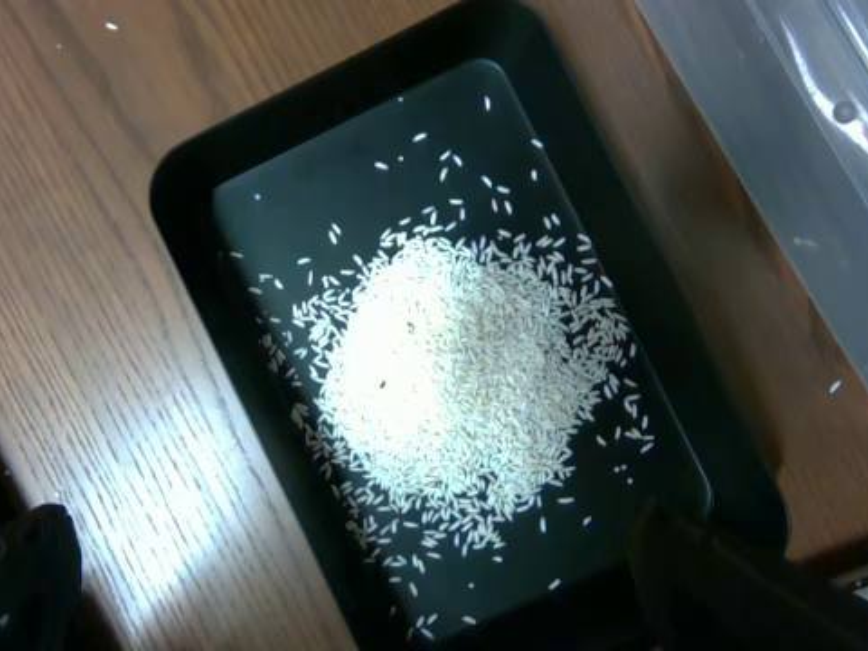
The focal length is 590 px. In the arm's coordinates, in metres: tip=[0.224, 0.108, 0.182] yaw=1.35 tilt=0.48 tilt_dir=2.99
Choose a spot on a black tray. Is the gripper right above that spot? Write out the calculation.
Black tray: at (270, 178)
Spot straight below the gripper: (361, 404)
Gap right in the image ~ -0.046 m
Gap up in the image ~ 0.110 m
Image right, in the arm's axes = (cos(yaw), sin(yaw)) = (cos(1.35), sin(1.35)) = (0.219, 0.976)
Image up, in the arm's axes = (-sin(yaw), cos(yaw)) = (-0.976, 0.219)
Move = gap right * image right + gap up * image up = -0.046 * (0.219, 0.976) + 0.110 * (-0.976, 0.219) = (-0.117, -0.021) m
Target = tip + move = (0.224, 0.108) + (-0.117, -0.021) = (0.107, 0.087) m
Length of the move = sqrt((-0.117)**2 + (-0.021)**2) = 0.119 m
Lined up (within 0.02 m)? 0.119 >= 0.02, so no
